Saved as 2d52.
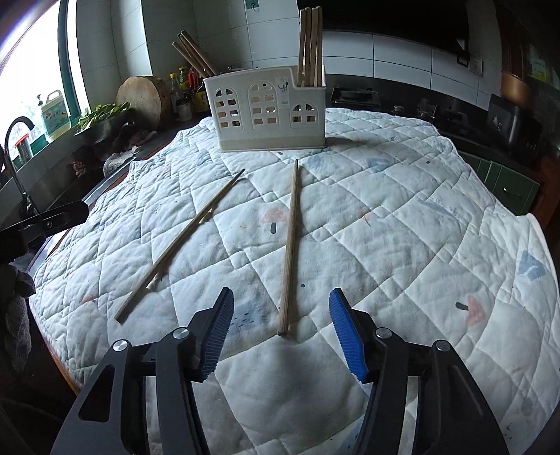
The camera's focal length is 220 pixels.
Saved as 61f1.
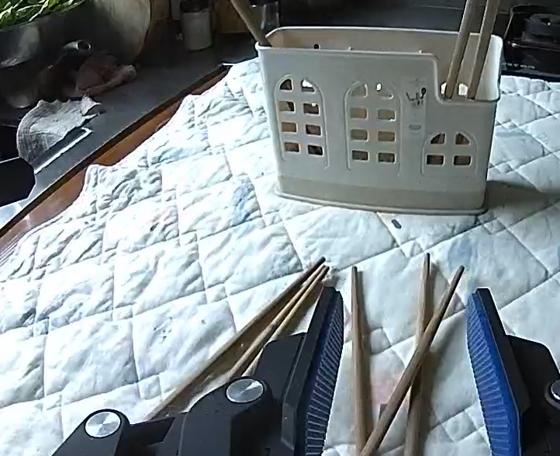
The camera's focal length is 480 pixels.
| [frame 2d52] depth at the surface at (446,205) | 8.1 inches |
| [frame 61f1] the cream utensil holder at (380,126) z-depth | 14.2 inches |
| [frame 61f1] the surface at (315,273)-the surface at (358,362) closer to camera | the surface at (358,362) |
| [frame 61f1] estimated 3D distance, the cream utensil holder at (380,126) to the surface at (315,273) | 4.9 inches |
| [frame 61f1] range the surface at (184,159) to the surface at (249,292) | 9.3 inches |
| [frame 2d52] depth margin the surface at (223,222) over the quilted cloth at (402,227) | 1.2 inches |
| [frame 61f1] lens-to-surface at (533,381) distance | 3.0 inches |
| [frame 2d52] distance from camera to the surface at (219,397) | 4.0 inches |
